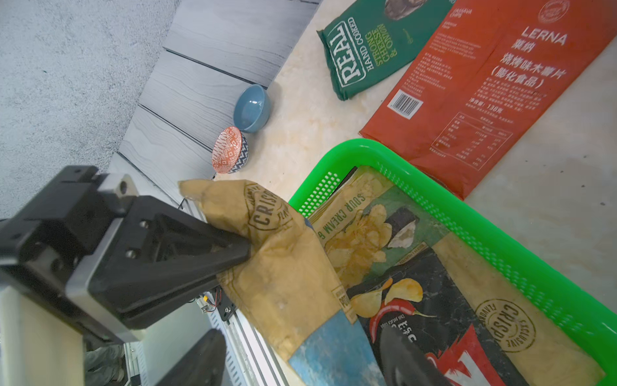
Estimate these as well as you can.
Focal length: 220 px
Query: Compare the depth of point (498, 275) and point (348, 246); which is closer to the camera?
Result: Point (498, 275)
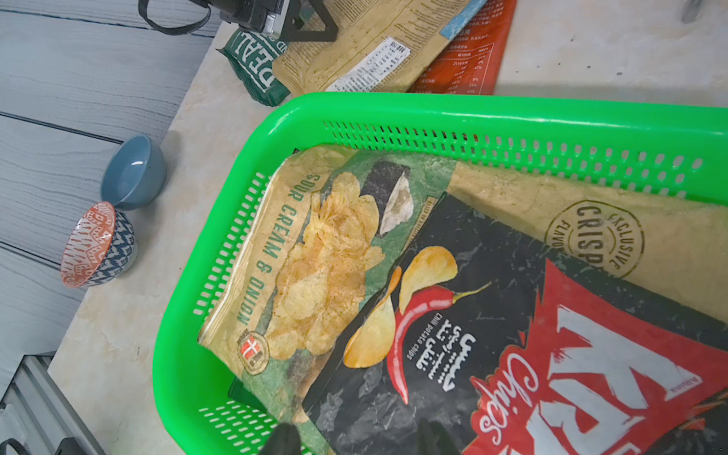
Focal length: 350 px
Query: Compare the depth of point (641, 243) and point (255, 443); which is closer to the camera?
Result: Point (641, 243)
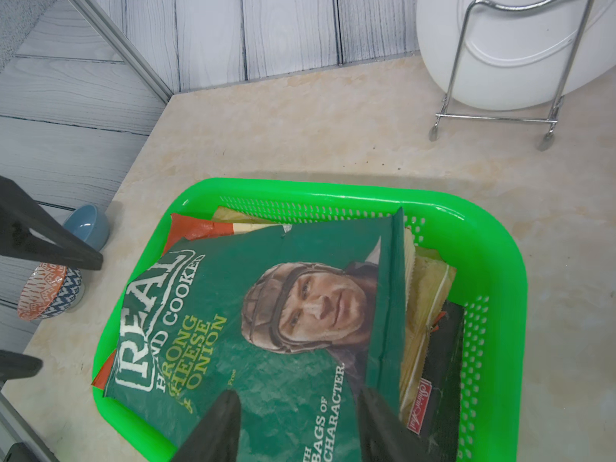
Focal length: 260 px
Query: Compare the depth of point (85, 377) and point (228, 258); which is closer to the camera?
Result: Point (228, 258)
